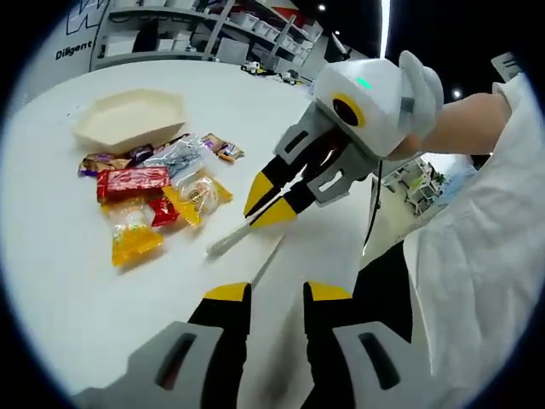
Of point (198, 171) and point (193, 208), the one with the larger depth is point (198, 171).
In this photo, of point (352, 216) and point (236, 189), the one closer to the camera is point (236, 189).
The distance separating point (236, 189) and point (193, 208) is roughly 7 cm.
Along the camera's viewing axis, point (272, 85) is 87 cm out.
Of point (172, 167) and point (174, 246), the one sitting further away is point (172, 167).
